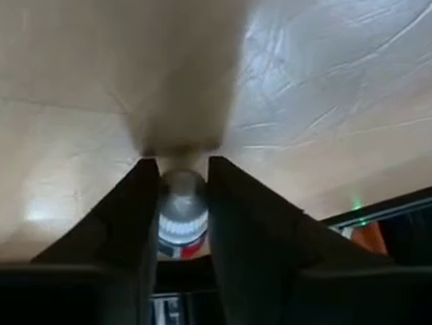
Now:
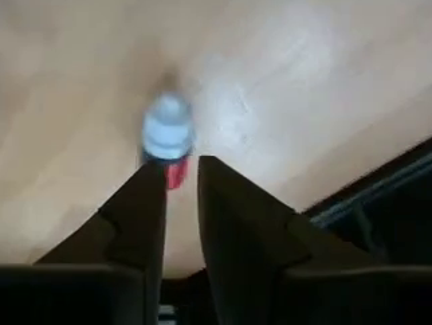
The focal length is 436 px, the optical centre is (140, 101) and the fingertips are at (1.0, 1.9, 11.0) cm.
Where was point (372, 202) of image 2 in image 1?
[428, 208]
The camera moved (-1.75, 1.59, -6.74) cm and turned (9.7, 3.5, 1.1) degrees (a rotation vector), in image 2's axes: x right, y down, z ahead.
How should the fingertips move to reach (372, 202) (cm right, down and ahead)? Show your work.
Same point in image 1: (428, 208)
Lens distortion: small
With the camera's turn undone = (428, 208) rotated by (-9.7, -3.5, -1.1) degrees = (409, 279)
Shift in y = 279 - 202 = 77 px
Pixels from centre = 279 - 101 = 178 px
Depth = (focal length * move down - pixels from centre * move ahead) / shift = (436 * 1.59 - 178 * (-6.74)) / 77 = (693.24 - (-1199.72)) / 77 = 1892.96 / 77 = 24.6 cm
Right of the camera ~ 13.3 cm
Down from the camera ~ 5.7 cm
Offset = (right, down, depth) - fingertips = (13.3, 5.7, 24.6) - (1.0, 1.9, 11.0) = (12.3, 3.8, 13.6) cm
Between the fingers? no
